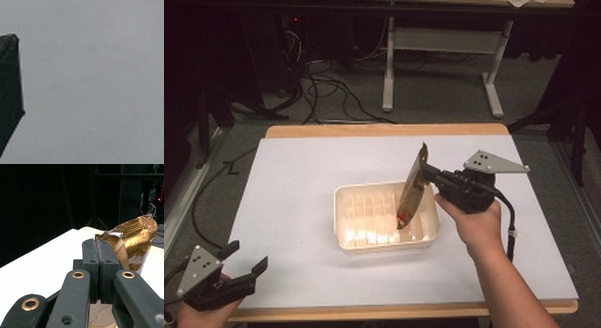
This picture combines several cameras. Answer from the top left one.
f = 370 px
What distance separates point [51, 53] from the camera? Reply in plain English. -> Around 0.262 m.
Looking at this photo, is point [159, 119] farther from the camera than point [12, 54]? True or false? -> true
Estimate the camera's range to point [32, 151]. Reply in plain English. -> Roughly 0.214 m.
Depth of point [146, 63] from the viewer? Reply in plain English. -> Estimated at 0.250 m.
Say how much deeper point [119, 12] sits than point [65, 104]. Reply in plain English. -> Point [119, 12] sits 0.053 m further back.
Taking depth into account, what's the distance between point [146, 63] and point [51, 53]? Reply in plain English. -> About 0.067 m.
